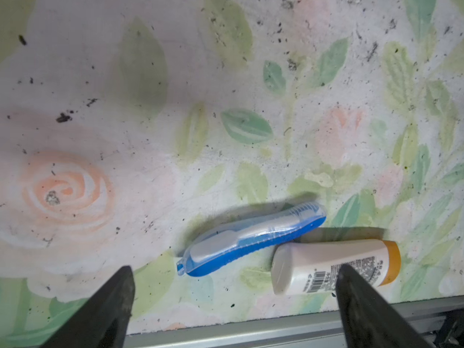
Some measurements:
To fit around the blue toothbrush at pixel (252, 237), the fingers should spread 2.2 centimetres.
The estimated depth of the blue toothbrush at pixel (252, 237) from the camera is 16.3 centimetres.
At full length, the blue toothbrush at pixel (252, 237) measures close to 10.5 centimetres.
